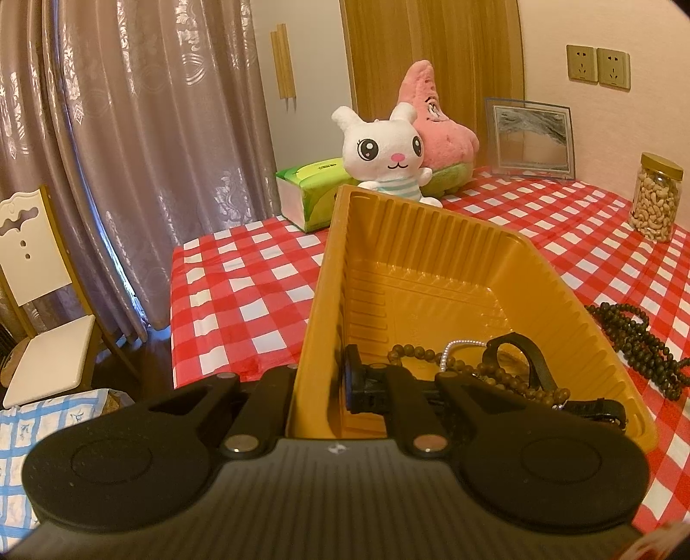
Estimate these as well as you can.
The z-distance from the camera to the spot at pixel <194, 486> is 0.044 meters.
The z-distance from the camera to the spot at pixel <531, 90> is 0.613 meters.
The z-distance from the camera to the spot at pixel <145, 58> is 0.864 meters.
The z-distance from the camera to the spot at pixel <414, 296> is 0.271 meters.
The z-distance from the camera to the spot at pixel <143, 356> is 1.293 meters.
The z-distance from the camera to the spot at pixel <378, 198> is 0.286 meters.
